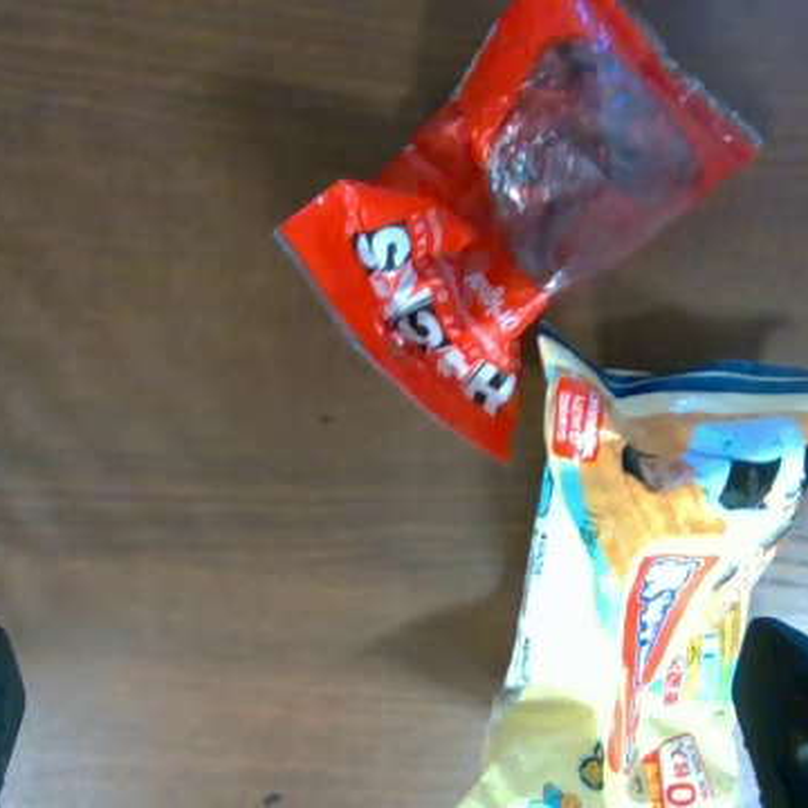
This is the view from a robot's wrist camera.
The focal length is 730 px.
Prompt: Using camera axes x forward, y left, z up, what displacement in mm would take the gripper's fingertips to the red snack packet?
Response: (151, -67, 122)

